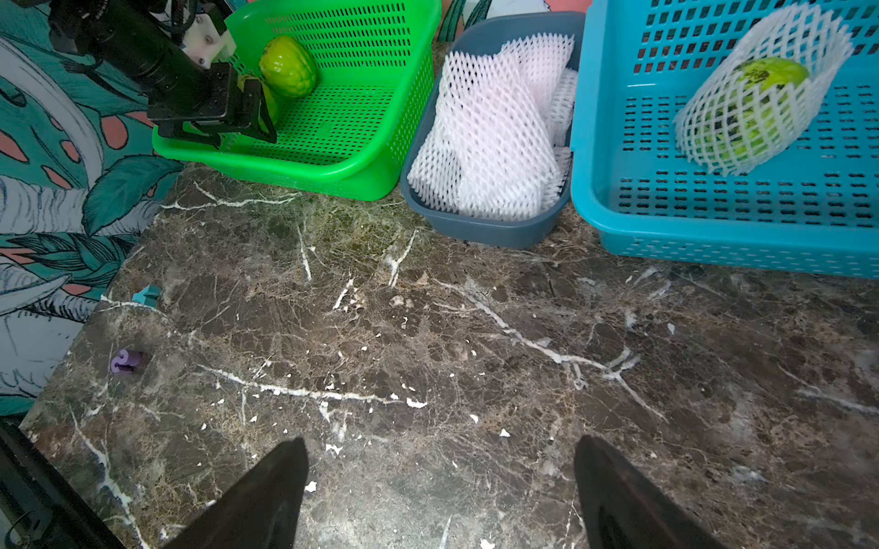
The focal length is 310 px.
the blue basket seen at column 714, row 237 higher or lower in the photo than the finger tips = Higher.
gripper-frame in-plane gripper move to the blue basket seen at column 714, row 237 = Right 0.16m / up 0.03m.
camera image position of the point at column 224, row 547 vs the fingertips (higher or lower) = Lower.
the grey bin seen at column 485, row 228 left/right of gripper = Right.
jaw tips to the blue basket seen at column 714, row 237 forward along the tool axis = 0.11m.
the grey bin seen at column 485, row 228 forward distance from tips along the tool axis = 0.21m.
